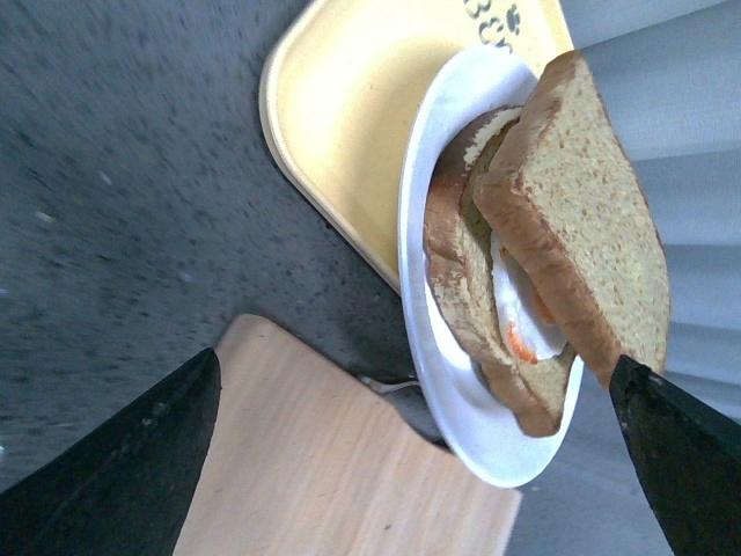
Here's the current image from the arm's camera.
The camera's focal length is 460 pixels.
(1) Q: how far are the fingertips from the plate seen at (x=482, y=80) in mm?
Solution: 144
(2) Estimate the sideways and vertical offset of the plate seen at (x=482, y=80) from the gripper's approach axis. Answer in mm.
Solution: right: 37; up: 44
